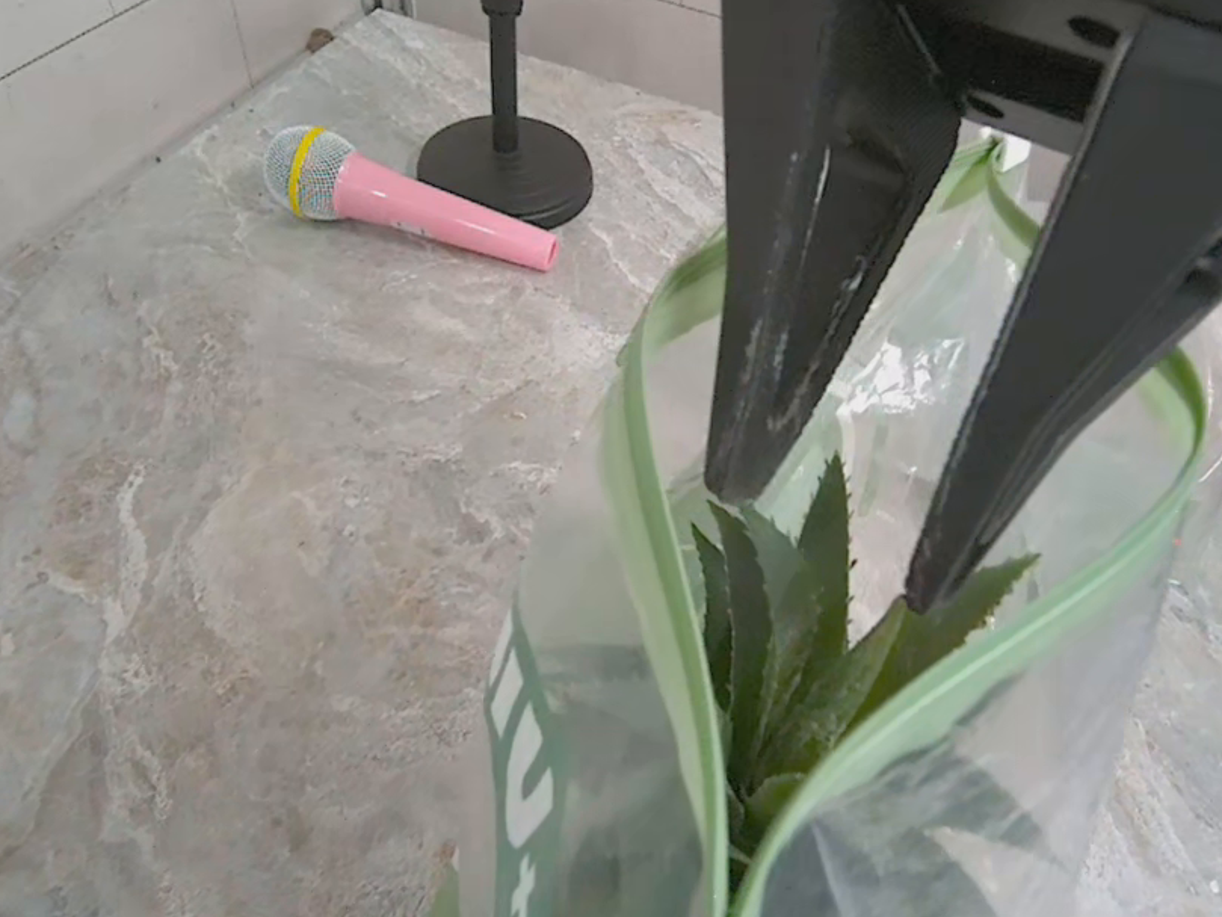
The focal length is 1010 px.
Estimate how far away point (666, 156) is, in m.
0.720
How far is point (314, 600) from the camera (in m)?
0.444
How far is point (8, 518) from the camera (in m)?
0.449
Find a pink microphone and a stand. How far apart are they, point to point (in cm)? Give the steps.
Pink microphone: at (314, 175), depth ≈ 59.2 cm
Stand: at (506, 162), depth ≈ 66.2 cm
Offset in the image plane ≈ 9.9 cm
Depth offset = 66.2 - 59.2 = 7.0 cm
Distance = √(offset in the image plane² + depth offset²) = √(9.9² + 7.0²) = 12.1 cm
